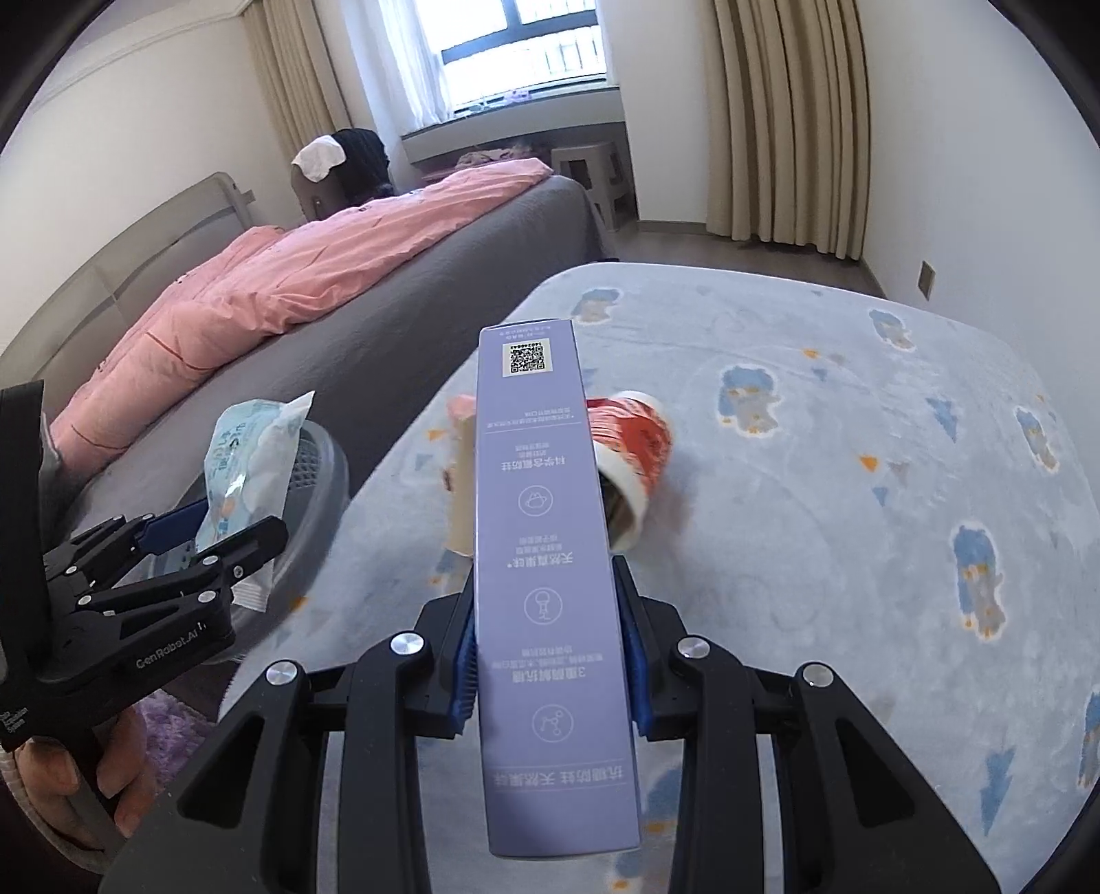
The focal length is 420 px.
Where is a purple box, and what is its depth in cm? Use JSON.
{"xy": [559, 771], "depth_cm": 6.7}
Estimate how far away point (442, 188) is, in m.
0.839
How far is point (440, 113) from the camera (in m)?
2.035
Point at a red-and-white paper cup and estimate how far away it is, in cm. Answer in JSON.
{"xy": [632, 432], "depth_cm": 22.4}
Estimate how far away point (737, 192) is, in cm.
135.2
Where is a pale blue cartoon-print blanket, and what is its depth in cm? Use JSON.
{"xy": [872, 498], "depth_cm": 22.1}
